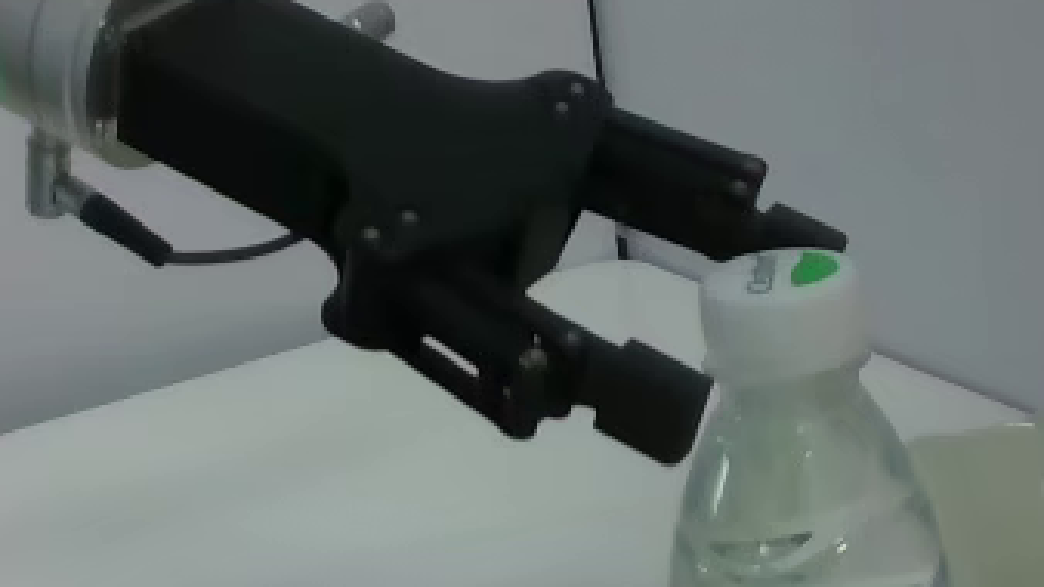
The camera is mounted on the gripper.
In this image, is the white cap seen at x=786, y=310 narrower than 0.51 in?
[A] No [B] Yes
[A]
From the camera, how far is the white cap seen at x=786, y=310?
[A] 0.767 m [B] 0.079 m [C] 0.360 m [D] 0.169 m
[C]
